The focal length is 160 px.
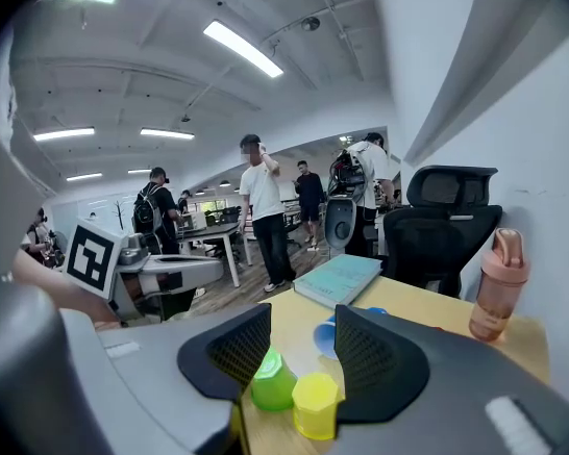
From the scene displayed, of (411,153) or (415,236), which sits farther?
(411,153)

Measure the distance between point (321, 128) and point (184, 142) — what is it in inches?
194.54

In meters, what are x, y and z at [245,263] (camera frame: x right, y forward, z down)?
(-0.690, 2.702, 0.634)

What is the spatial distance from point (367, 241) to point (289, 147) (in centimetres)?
296.6

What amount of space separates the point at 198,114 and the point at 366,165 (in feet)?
14.000

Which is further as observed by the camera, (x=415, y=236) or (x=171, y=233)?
(x=171, y=233)

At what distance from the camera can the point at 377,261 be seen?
1.460ft

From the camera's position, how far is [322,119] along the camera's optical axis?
2.631 metres

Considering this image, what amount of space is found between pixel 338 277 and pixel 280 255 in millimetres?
1301

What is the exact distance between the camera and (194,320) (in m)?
0.062

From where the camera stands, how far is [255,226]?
1.680 m

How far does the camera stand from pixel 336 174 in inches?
50.11

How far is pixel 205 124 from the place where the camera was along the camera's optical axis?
161.91 inches

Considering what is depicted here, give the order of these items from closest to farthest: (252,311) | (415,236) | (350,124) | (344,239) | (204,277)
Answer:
(252,311) → (204,277) → (415,236) → (344,239) → (350,124)

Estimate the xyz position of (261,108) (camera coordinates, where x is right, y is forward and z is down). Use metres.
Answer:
(-0.633, 3.308, -2.876)

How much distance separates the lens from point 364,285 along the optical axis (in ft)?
1.223

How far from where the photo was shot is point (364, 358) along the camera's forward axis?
0.060m

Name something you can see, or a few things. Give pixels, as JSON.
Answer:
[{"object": "yellow cup", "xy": [316, 407]}, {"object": "green cup", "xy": [273, 384]}]
